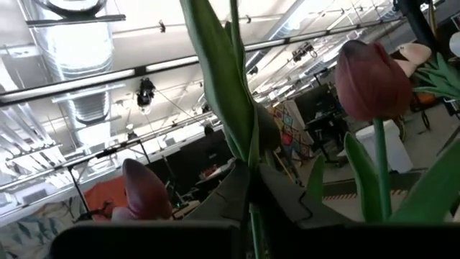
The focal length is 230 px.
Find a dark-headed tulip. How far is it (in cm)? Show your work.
Position in the image: (372, 83)
Edges: (373, 43), (373, 117)
Apparent size = 117 − 43 = 74 px
Actual size ≈ 3.8 cm
Distance from the camera = focal length × actual size / apparent size = 230 × 3.8 / 74 = 11.8 cm
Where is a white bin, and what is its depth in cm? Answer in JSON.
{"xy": [399, 162], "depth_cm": 270.5}
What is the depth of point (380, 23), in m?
4.91
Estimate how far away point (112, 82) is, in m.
2.38
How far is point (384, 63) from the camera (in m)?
0.11
